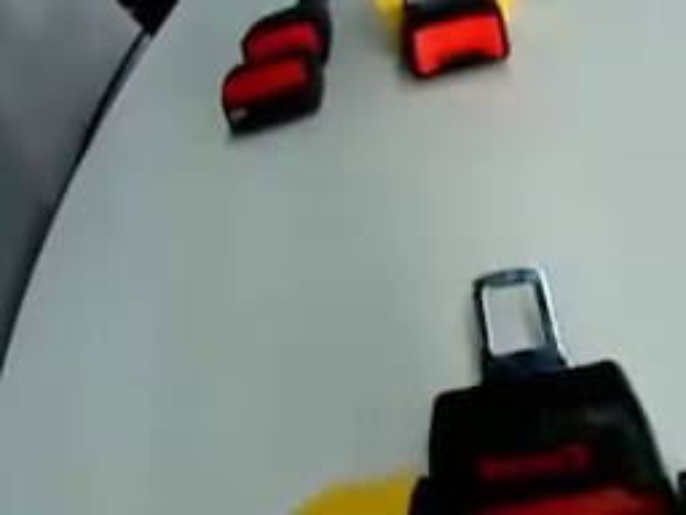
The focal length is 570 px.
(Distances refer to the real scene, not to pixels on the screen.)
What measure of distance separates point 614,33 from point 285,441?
255 millimetres

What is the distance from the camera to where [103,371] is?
0.207 meters

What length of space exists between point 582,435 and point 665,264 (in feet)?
0.258

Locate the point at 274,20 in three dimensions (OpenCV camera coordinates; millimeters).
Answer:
(-49, -140, 324)

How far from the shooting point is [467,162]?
21.8cm

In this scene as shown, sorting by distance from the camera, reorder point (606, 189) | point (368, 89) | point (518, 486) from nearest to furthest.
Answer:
point (518, 486) → point (606, 189) → point (368, 89)

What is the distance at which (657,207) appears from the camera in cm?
16.9

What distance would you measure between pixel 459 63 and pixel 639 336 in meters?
0.169

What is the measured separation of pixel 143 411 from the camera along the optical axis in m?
0.186

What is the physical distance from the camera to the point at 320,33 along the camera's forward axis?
1.029ft

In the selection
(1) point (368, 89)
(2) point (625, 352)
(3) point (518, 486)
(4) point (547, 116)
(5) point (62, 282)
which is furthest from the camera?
(1) point (368, 89)

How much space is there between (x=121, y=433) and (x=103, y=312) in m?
0.066

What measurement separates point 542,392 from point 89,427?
0.161 metres

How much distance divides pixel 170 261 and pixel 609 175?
7.15 inches

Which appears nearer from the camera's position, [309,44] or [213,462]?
[213,462]

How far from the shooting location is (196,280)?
22.3 centimetres

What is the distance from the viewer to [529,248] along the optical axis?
0.177 metres

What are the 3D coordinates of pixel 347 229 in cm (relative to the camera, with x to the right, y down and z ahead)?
(0.1, -1.0, 21.3)

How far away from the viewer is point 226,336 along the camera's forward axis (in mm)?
196

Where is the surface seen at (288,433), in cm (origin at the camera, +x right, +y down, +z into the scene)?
(-1.8, 5.0, 16.1)

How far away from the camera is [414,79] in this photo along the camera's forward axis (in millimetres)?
280

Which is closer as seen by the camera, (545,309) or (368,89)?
(545,309)

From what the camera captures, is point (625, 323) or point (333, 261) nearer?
point (625, 323)
